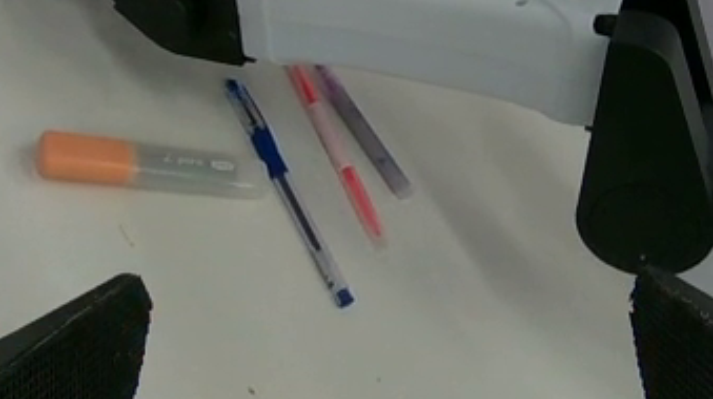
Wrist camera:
Turning the camera which way, left or right, would fail to move the orange cap at (66, 156) toward the centre of the frame? Answer: Right.
Suppose the right side of the image were blacked out. Would the orange cap at (66, 156) be hidden? Answer: No.
